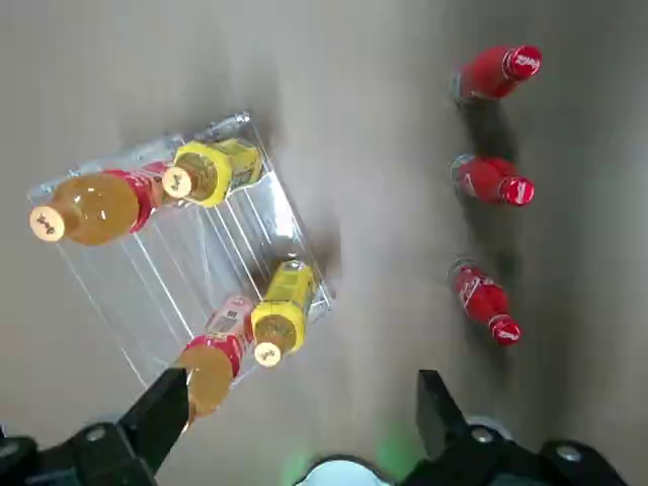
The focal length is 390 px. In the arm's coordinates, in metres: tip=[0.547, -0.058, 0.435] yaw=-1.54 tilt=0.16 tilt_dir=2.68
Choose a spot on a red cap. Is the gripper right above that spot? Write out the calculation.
Red cap: pixel (522, 61)
Going straight down, the gripper lands at: (346, 205)
Gap right in the picture ≈ 0.162 m
Gap up in the picture ≈ 0.158 m
Picture right, in the arm's axes = (cos(yaw), sin(yaw)) = (cos(-1.54), sin(-1.54)) = (0.031, -1.000)
Picture up, in the arm's axes = (-sin(yaw), cos(yaw)) = (1.000, 0.031)
Move = gap right * picture right + gap up * picture up = 0.162 * (0.031, -1.000) + 0.158 * (1.000, 0.031) = (0.163, -0.157) m
New position = tip + move = (0.547, -0.058) + (0.163, -0.157) = (0.710, -0.215) m
Distance to move = sqrt(0.163^2 + (-0.157)^2) = 0.226 m
Lined up (within 0.02 m)? 0.226 >= 0.02, so no
